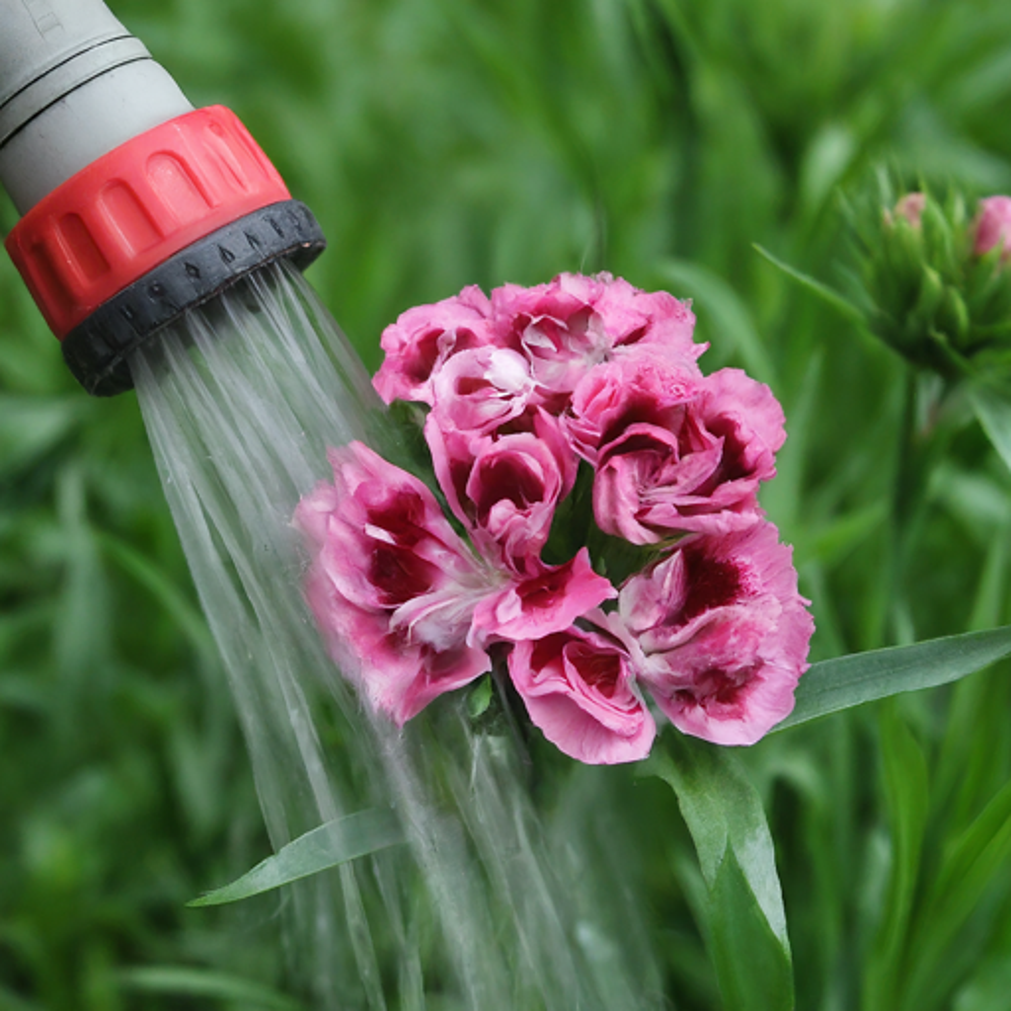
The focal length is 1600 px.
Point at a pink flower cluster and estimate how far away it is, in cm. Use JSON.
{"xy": [510, 500], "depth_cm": 21.8}
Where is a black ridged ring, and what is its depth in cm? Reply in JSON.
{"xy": [186, 289], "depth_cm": 23.0}
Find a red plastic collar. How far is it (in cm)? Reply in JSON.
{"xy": [139, 212], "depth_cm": 23.1}
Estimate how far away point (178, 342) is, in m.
0.24
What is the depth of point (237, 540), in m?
0.25
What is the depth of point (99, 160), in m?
0.23
